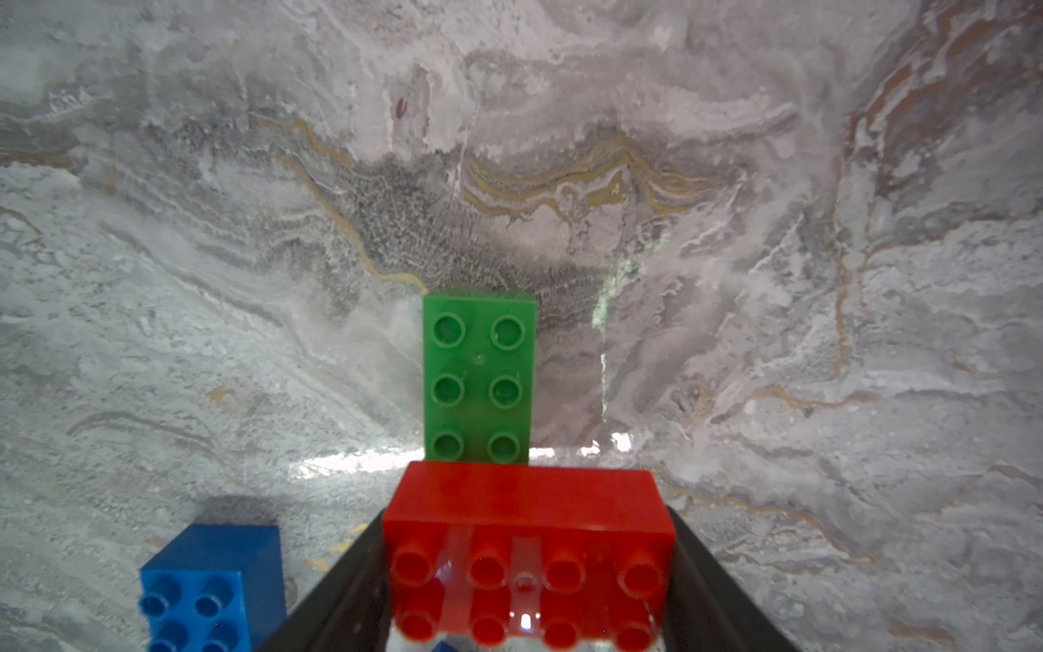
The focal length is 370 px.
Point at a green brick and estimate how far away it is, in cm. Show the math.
Pixel: (480, 372)
Endpoints: (423, 376), (533, 379)
Size in pixels = sqrt((533 - 423)^2 + (379 - 376)^2) = 110 px
Physical size ≈ 3.1 cm
Depth = focal length * physical size / size in pixels = 370 * 3.1 / 110 = 10.4 cm
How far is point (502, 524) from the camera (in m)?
0.076
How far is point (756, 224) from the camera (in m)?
0.118
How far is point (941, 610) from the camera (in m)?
0.149
